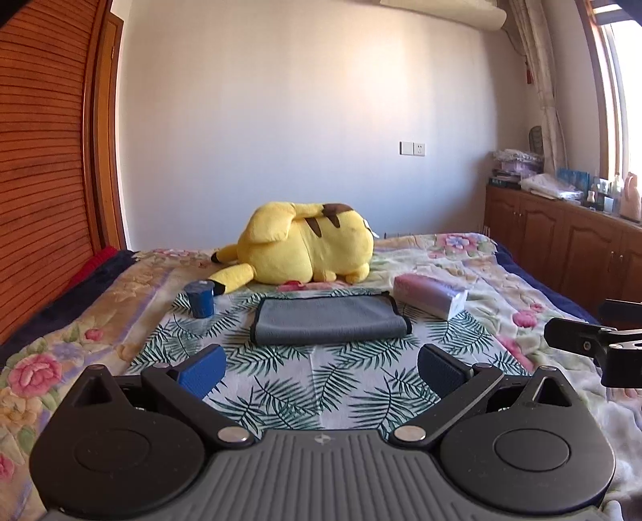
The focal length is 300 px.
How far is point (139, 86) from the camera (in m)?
1.37
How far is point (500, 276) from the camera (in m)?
0.87
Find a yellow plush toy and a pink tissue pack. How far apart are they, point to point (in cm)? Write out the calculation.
Yellow plush toy: pixel (288, 241), depth ≈ 79.2 cm
Pink tissue pack: pixel (435, 297), depth ≈ 60.4 cm
Gap in the image plane ≈ 36.0 cm
Depth gap = 79.2 - 60.4 = 18.8 cm
Distance = √(gap in the image plane² + depth gap²) = √(36.0² + 18.8²) = 40.6 cm
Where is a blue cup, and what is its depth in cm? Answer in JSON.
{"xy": [199, 291], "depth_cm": 58.3}
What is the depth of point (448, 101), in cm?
160.1
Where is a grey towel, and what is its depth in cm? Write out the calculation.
Location: (313, 321)
Edge pixels: (254, 322), (403, 316)
Size in the image = √((403 - 254)² + (322 - 316)²) = 149 px
Physical size ≈ 28.9 cm
Depth = focal length · physical size / size in the image = 300 · 28.9 / 149 = 58.2 cm
